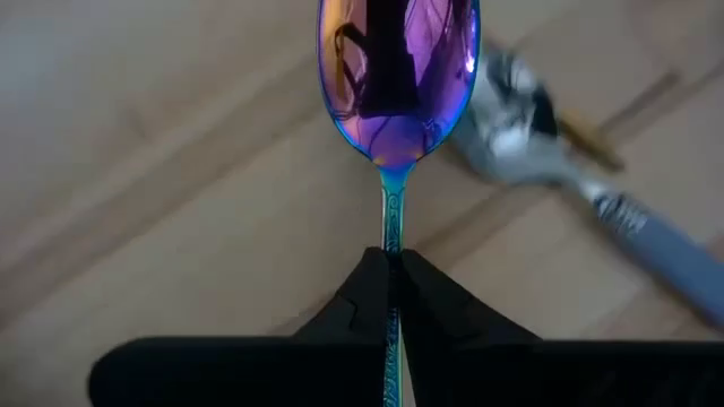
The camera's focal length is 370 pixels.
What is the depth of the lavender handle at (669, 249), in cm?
12.1
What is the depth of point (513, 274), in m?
0.122
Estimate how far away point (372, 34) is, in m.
0.089
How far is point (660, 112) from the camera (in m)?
0.124
